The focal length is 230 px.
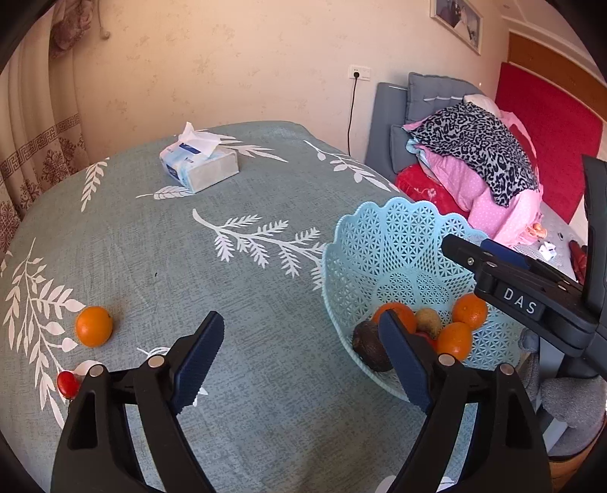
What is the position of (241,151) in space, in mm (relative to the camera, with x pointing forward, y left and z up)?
(429, 119, 200)

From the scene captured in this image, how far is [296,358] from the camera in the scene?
0.175 meters

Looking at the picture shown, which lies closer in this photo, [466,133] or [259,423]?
[259,423]

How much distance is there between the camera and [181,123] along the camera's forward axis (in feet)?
2.862

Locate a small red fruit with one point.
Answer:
[66, 383]

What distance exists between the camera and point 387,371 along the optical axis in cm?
14.2

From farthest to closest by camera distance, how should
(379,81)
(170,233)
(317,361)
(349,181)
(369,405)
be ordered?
(379,81), (349,181), (170,233), (317,361), (369,405)

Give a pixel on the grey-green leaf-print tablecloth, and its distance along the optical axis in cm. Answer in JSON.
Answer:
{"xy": [228, 288], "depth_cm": 21.6}

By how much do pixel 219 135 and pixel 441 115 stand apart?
1445 mm

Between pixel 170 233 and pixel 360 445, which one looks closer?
pixel 360 445

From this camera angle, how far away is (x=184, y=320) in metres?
0.187

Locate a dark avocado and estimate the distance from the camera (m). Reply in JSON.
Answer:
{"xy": [370, 346], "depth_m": 0.136}

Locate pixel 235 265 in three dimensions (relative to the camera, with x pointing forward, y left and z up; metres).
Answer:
(0.237, 0.068, -0.015)

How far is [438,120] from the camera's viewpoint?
1.147 metres

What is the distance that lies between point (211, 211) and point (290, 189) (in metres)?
0.121

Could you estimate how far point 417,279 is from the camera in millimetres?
234

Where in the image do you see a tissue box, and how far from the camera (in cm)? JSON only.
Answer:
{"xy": [199, 163], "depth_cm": 30.0}

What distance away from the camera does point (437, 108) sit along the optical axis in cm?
118.7

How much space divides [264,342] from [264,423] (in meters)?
0.069

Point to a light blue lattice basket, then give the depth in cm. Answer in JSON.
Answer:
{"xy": [398, 243], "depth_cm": 24.9}

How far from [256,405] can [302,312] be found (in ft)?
0.301

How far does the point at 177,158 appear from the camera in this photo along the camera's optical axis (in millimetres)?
314
